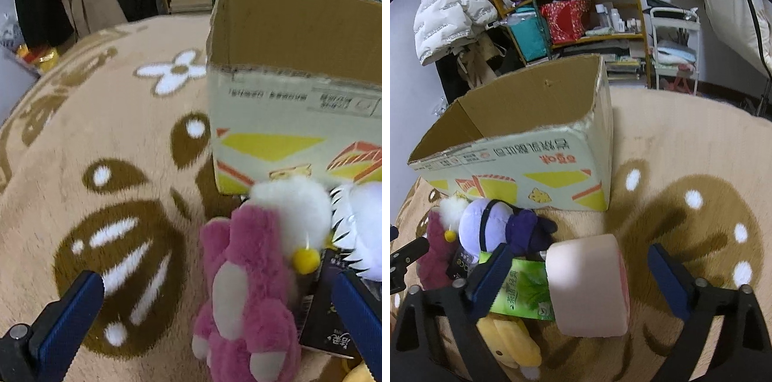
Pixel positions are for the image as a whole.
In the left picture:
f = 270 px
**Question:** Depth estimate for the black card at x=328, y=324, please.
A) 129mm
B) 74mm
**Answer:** A

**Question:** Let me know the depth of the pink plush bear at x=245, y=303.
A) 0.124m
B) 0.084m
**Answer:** A

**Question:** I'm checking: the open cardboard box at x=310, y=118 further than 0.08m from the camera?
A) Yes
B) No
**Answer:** A

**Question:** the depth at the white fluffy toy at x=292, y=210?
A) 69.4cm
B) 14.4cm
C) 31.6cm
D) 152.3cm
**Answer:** B

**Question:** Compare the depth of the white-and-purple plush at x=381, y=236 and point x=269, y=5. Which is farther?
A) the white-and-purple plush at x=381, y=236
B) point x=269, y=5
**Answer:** B

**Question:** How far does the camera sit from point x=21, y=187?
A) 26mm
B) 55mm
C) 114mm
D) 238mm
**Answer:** D

